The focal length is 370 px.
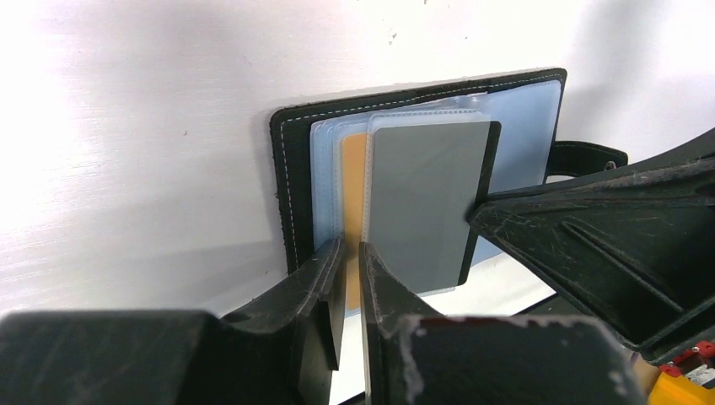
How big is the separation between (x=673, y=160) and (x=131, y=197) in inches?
7.65

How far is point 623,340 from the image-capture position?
14.3 centimetres

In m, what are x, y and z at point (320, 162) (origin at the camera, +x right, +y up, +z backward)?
(-0.015, 0.016, -0.131)

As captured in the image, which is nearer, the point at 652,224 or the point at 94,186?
the point at 94,186

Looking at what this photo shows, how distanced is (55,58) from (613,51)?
0.828 ft

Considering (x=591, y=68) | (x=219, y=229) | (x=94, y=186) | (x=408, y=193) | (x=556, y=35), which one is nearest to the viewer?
(x=94, y=186)

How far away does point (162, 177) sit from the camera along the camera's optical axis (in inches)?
4.45

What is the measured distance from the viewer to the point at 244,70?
113mm

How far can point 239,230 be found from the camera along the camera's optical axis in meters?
0.134

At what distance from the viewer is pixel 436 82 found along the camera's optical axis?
15.1cm

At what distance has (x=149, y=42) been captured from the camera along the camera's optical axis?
9.8 centimetres

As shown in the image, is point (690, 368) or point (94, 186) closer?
point (94, 186)

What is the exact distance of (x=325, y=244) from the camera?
0.443 ft

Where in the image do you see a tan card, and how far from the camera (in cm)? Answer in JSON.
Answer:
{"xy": [354, 169], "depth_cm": 13.7}

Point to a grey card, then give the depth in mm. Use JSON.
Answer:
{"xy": [426, 203], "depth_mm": 156}

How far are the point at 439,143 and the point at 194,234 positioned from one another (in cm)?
9.7

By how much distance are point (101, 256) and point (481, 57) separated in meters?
0.162

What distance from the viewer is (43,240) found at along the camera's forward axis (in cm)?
10.4

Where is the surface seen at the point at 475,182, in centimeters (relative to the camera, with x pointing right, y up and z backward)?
(5.0, 1.1, -16.0)
